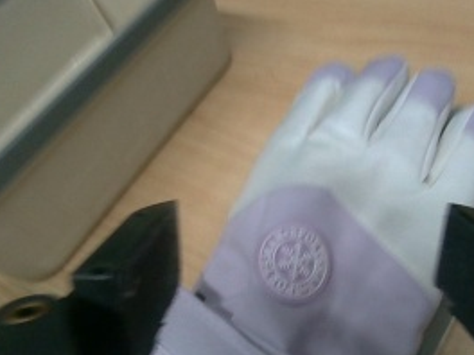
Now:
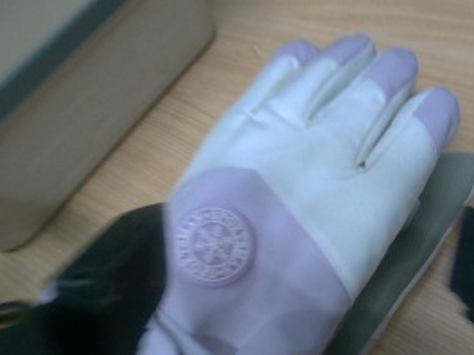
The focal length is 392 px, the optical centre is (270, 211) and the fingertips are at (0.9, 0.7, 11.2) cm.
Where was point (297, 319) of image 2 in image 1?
[382, 330]
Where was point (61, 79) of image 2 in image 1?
[96, 105]
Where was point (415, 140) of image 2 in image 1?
[472, 155]
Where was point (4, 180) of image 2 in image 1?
[38, 208]
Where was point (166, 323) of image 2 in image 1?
[258, 341]
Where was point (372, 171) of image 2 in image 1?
[436, 185]
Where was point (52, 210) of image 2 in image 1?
[82, 237]
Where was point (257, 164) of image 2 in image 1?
[326, 182]
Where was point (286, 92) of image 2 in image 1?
[339, 112]
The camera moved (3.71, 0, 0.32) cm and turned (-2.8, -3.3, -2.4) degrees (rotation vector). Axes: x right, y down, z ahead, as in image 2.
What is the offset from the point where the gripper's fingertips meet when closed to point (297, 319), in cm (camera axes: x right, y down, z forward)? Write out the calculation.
In image 1: (382, 330)
Lens distortion: small
Without the rotation = (382, 330) rotated by (2.8, 3.3, 2.4) degrees = (400, 316)
Disparity in x = 400 - 297 = 103 px
Pixels from centre = 400 - 270 = 130 px
Depth = (focal length * move right - pixels from centre * move ahead) / disparity = (392 * 3.71 - 130 * 0.32) / 103 = (1454.32 - 41.6) / 103 = 1412.72 / 103 = 13.7 cm
Right of the camera = (x - centre x) * depth / focal length = (297 - 270) * 13.7 / 392 = 0.9 cm
Down from the camera = (y - centre y) * depth / focal length = (319 - 211) * 13.7 / 392 = 3.8 cm
Offset = (right, down, depth) - fingertips = (0.9, 3.8, 13.7) - (0.9, 0.7, 11.2) = (0.0, 3.1, 2.5) cm
If I closed now, would that point be between the fingertips? no
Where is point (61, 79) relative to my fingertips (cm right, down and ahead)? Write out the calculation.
In image 1: (96, 105)
Lens distortion: small
Without the rotation = (96, 105) rotated by (2.8, 3.3, 2.4) degrees = (125, 80)
Disparity in x = 125 - 61 = 64 px
Pixels from centre = 125 - 270 = -145 px
Depth = (focal length * move right - pixels from centre * move ahead) / disparity = (392 * 3.71 - (-145) * 0.32) / 64 = (1454.32 - (-46.4)) / 64 = 1500.72 / 64 = 23.4 cm
Right of the camera = (x - centre x) * depth / focal length = (61 - 270) * 23.4 / 392 = -12.5 cm
Down from the camera = (y - centre y) * depth / focal length = (79 - 211) * 23.4 / 392 = -7.9 cm
Offset = (right, down, depth) - fingertips = (-12.5, -7.9, 23.4) - (0.9, 0.7, 11.2) = (-13.4, -8.6, 12.2) cm
If I closed now, would that point be between the fingertips? no
